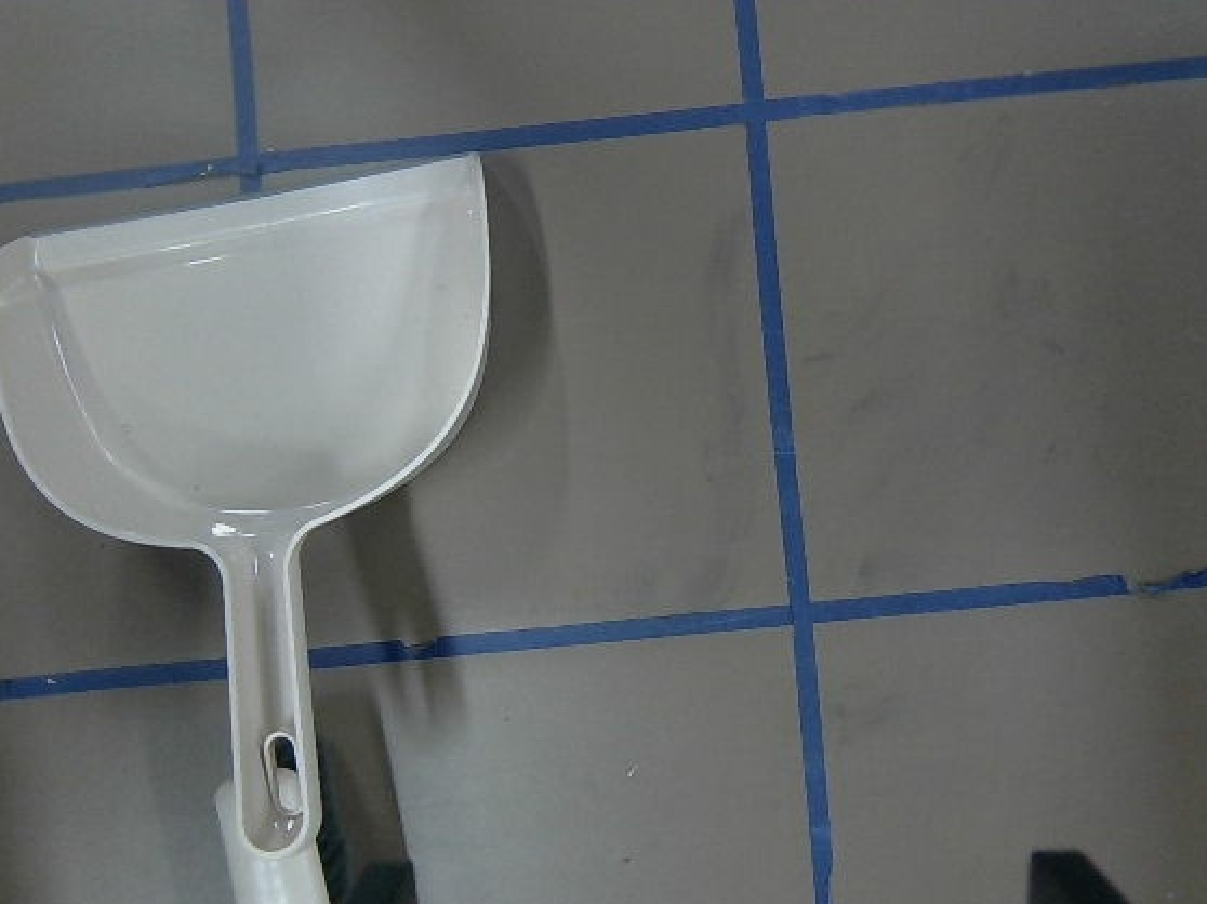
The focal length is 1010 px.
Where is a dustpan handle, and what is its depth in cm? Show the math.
Pixel: (267, 656)
Opposite edges: (260, 542), (281, 855)
Span in the image = √((281 - 260)² + (855 - 542)²) = 314 px
Actual span ≈ 12.6 cm
Distance = focal length · actual span / span in the image = 1010 · 12.6 / 314 = 40.5 cm
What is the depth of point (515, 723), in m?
0.476
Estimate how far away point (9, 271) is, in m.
0.454
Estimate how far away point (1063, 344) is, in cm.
46.8
